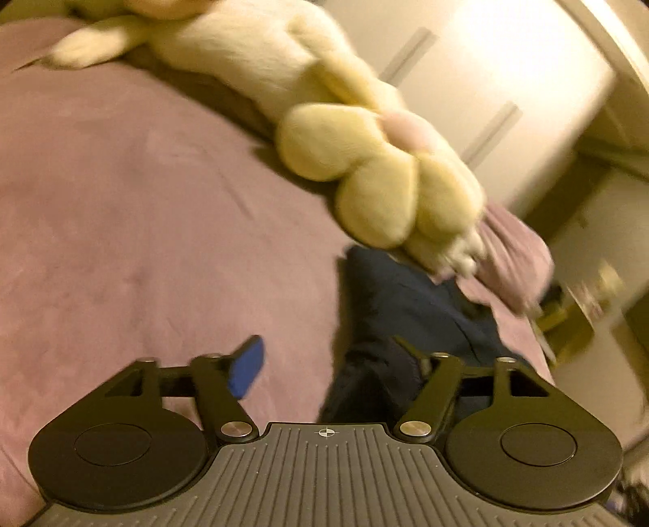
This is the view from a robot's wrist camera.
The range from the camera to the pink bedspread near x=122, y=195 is 268 millimetres.
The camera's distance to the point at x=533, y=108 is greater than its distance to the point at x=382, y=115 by 988 millimetres.
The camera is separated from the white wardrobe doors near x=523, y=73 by 1455 millimetres.
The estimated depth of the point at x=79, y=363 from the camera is 143 millimetres.
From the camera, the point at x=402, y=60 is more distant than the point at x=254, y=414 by 1450 millimetres.
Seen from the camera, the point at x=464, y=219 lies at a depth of 541 millimetres.
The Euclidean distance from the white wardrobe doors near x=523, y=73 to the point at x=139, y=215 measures 2377 millimetres.
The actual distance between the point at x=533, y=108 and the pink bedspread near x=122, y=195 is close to 2386 millimetres.
